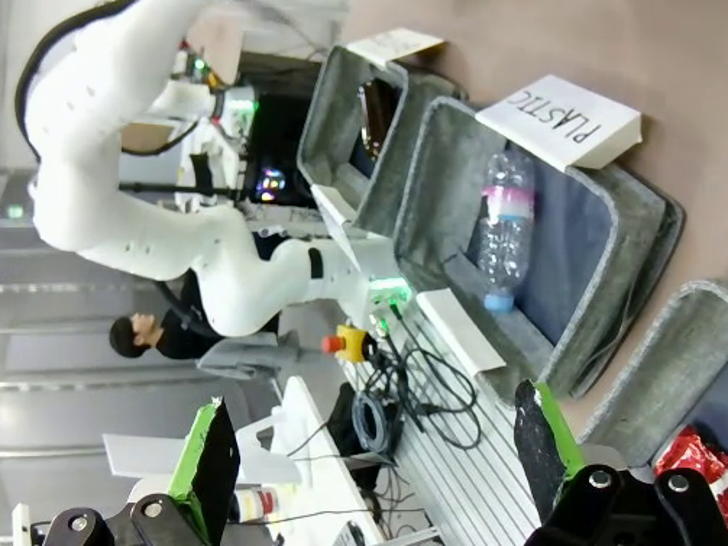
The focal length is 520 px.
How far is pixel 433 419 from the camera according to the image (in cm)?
95.8

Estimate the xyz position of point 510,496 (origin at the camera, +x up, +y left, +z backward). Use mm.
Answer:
(-357, -237, -776)

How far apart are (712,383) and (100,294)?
455.5 centimetres

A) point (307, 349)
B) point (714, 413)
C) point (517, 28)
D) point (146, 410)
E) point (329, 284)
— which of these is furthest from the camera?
point (146, 410)

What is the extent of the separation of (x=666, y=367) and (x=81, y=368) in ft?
12.801

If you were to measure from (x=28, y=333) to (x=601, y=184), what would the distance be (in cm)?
416.7

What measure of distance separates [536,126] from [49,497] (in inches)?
131.43

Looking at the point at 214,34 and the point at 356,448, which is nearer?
the point at 356,448

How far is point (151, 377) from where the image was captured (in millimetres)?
3673

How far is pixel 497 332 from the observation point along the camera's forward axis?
0.563m

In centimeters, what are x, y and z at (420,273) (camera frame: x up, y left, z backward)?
(0.0, -6.9, -63.9)

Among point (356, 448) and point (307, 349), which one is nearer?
point (356, 448)

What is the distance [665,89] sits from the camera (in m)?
0.404

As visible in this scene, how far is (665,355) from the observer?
0.365 m

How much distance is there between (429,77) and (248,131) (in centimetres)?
132.0

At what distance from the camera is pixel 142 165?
16.278 feet

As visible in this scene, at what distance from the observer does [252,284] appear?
0.857 meters

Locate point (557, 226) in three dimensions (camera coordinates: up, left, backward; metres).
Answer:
(0.048, -0.200, -0.518)

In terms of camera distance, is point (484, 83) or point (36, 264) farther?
point (36, 264)

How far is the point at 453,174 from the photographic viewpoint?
620 mm

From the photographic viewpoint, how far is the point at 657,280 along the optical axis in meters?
0.423

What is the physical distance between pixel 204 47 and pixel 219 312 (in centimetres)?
168.6

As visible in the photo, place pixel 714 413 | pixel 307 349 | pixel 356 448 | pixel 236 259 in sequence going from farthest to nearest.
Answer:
pixel 307 349 → pixel 356 448 → pixel 236 259 → pixel 714 413
